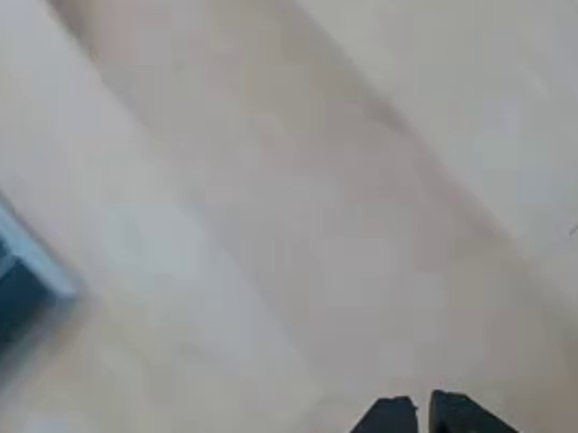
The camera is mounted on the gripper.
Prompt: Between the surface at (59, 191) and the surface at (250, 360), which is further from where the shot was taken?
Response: surface at (59, 191)

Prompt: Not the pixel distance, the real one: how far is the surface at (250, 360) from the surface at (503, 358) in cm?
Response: 5.3

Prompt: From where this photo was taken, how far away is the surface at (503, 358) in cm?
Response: 13.2

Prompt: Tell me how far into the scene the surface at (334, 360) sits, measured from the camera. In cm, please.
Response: 14.3

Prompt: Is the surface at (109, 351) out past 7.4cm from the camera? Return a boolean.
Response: True

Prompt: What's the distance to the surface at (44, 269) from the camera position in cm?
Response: 16.8

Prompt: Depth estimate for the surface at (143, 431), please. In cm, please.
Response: 15.3

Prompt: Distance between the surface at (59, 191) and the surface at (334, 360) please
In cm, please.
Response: 8.0

